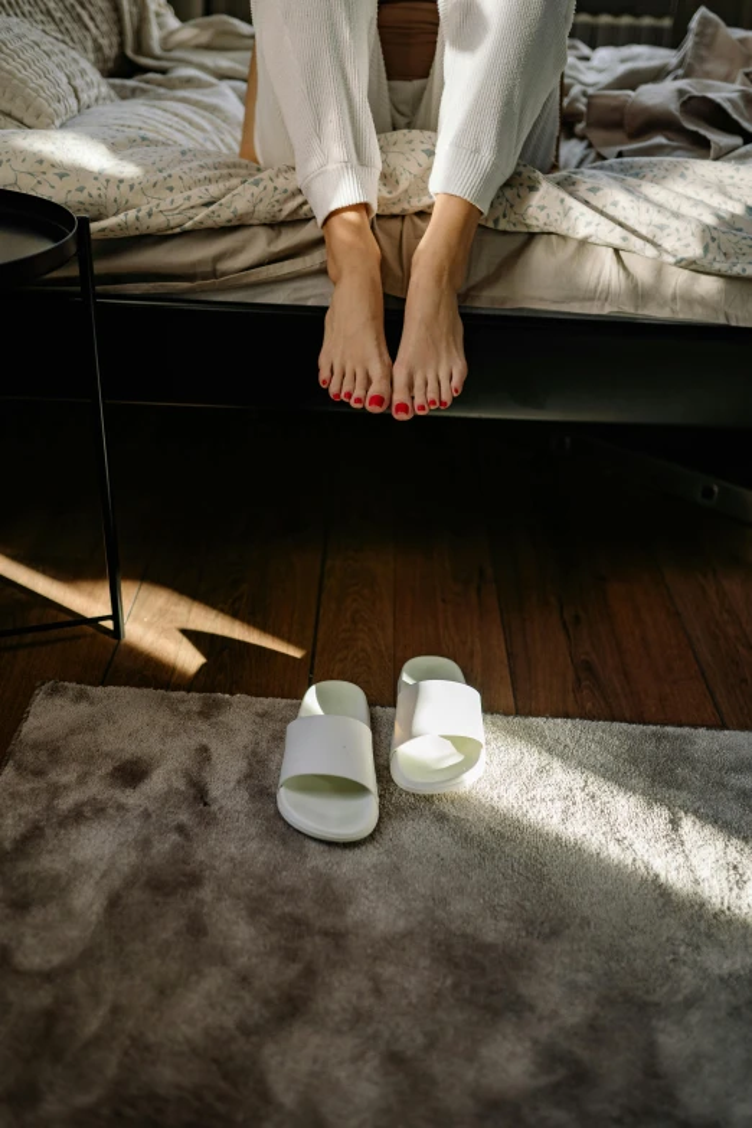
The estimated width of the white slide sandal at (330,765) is 0.10 metres.
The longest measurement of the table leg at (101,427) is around 0.48 metres.
